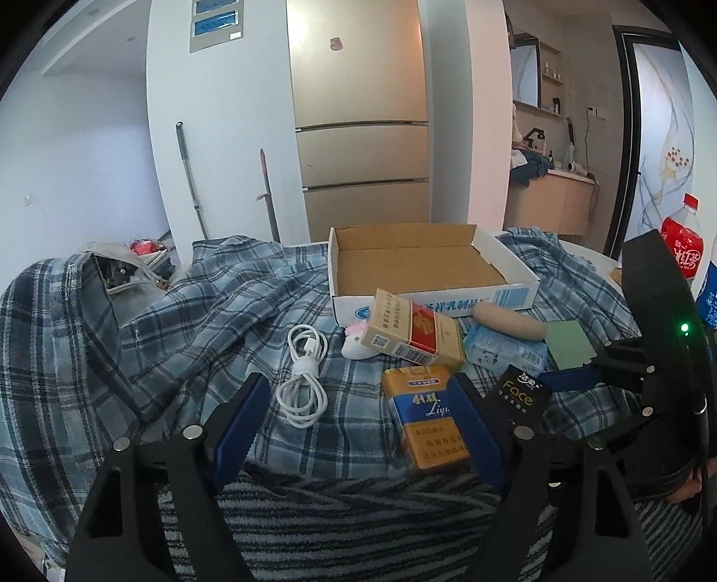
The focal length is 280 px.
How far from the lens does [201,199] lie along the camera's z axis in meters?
1.386

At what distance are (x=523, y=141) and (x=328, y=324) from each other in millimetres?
1930

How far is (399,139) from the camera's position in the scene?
3.089ft

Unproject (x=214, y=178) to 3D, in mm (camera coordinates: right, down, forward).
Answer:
(-841, -723, 1332)

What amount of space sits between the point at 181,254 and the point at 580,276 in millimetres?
1974

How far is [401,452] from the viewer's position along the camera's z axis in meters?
0.163

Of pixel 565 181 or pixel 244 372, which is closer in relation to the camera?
pixel 244 372

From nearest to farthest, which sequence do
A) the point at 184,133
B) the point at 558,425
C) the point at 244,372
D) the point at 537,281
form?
the point at 558,425, the point at 244,372, the point at 537,281, the point at 184,133

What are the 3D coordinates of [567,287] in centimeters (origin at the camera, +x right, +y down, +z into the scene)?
(29.1, -2.1, 30.2)

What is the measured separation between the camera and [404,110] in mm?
874

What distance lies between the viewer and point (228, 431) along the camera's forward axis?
0.071 metres

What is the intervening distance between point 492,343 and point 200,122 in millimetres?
1714

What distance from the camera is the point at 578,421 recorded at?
15.6 cm

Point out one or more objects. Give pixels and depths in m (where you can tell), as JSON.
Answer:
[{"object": "coiled white cable", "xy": [305, 381]}, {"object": "striped towel", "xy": [359, 515], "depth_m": 0.113}, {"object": "empty cardboard tray", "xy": [516, 264], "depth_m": 0.320}, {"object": "cola bottle", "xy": [681, 242]}]

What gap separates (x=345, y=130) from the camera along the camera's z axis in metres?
0.896

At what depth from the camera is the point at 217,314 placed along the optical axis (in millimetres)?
284

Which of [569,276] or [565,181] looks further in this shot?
[565,181]

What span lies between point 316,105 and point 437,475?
1.100m
